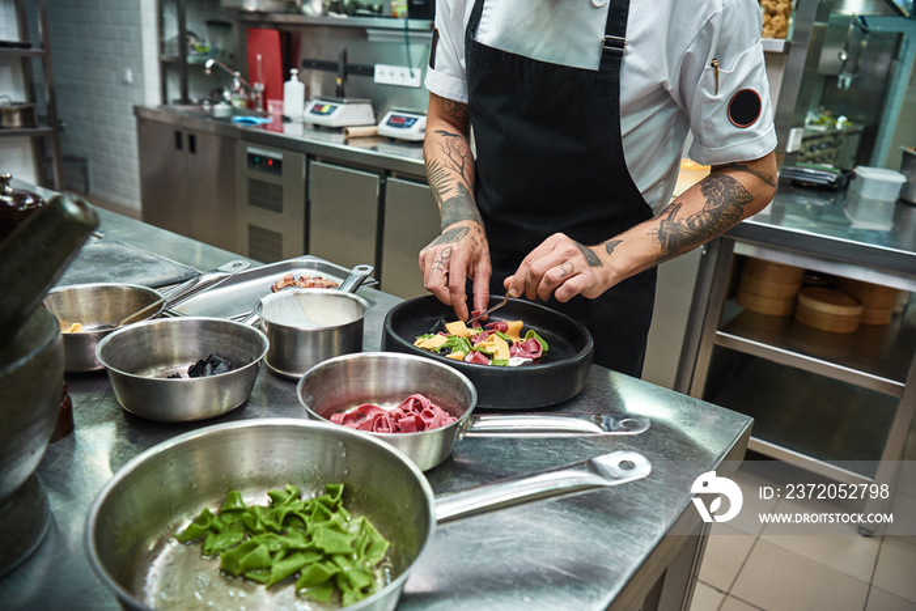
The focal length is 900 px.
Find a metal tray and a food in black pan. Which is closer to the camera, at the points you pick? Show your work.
Metal tray: at (259, 287), depth ≈ 130.0 cm
Food in black pan: at (484, 343), depth ≈ 104.5 cm
Depths: 104.5 < 130.0
Closer: food in black pan
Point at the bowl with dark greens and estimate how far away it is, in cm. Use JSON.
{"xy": [182, 366], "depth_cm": 98.2}
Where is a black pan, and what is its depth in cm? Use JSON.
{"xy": [500, 380], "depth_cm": 93.8}
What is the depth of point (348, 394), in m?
0.935
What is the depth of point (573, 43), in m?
1.186
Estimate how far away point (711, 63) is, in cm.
111.2
